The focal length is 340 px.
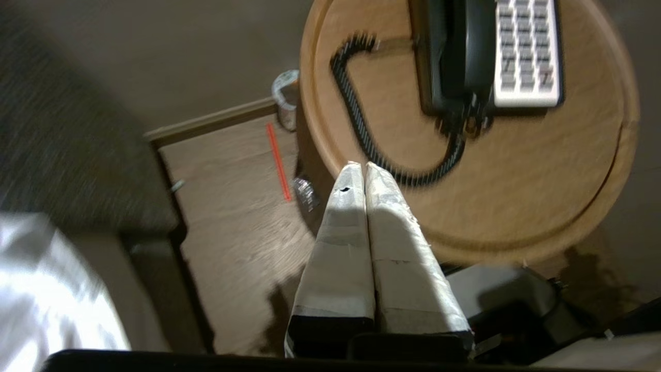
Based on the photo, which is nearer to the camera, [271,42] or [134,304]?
[134,304]

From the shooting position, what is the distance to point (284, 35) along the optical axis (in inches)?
26.52

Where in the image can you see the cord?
(362, 129)

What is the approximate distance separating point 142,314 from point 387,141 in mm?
453

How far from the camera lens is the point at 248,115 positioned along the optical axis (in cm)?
94.9

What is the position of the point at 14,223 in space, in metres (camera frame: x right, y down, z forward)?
(-0.277, 0.029, 0.284)

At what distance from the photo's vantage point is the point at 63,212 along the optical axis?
0.36 metres

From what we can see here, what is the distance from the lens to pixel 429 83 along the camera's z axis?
339 mm

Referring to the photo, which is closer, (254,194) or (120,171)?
(120,171)

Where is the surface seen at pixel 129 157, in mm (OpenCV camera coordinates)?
(-385, -62, 624)

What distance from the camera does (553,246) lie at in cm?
34.6

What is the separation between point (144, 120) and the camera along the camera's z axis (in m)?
0.76

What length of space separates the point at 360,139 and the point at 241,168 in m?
0.67

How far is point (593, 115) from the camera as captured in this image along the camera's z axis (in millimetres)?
383

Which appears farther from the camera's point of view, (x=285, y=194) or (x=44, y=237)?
(x=285, y=194)

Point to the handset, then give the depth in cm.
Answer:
(464, 52), 30.2 cm

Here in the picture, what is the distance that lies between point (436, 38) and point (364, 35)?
3.09 inches

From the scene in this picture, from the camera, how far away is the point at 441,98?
1.105 ft

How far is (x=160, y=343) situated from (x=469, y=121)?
1.812 feet
